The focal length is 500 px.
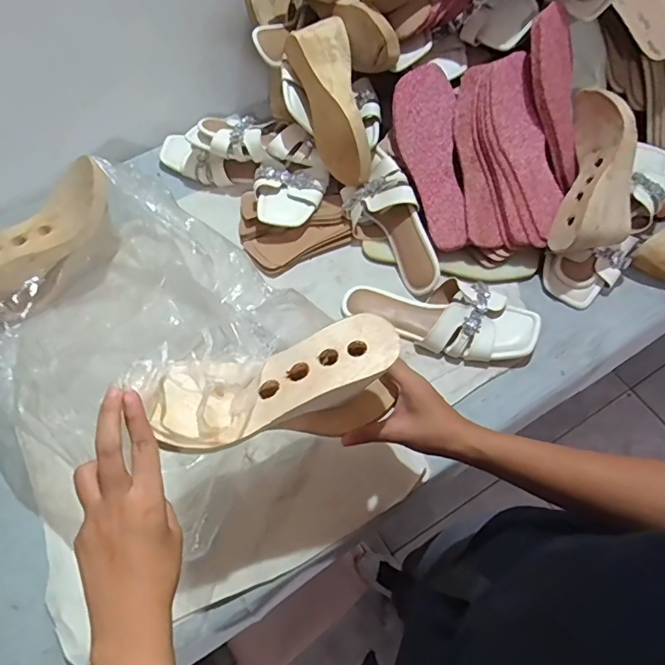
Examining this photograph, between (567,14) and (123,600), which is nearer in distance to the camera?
(123,600)

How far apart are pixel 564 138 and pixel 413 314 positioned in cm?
30.8

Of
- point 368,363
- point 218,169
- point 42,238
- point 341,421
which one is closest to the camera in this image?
point 368,363

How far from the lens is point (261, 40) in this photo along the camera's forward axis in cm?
66.7

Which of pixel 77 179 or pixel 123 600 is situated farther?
pixel 77 179

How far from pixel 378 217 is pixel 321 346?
0.331 meters

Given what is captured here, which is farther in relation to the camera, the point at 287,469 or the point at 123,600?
the point at 287,469

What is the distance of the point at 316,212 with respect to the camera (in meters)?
0.727

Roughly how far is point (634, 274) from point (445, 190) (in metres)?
0.275

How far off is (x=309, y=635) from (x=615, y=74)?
1213 mm

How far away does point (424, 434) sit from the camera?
437 millimetres

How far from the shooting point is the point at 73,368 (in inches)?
16.93

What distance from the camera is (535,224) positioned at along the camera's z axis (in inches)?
25.62

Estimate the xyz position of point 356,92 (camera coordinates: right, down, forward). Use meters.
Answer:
(0.034, -0.332, 0.686)

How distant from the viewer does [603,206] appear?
1.975ft

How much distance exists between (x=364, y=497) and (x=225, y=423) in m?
0.213

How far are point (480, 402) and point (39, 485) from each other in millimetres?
523

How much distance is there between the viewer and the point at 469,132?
652mm

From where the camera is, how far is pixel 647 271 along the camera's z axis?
0.654 meters

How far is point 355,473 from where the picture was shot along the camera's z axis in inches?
21.89

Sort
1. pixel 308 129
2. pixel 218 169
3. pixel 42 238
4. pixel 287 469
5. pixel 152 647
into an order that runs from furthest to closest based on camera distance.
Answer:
1. pixel 218 169
2. pixel 308 129
3. pixel 42 238
4. pixel 287 469
5. pixel 152 647

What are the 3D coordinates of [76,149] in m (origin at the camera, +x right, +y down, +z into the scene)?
(-0.446, -0.318, 0.864)

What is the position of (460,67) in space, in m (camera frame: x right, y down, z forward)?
(0.172, -0.356, 0.666)
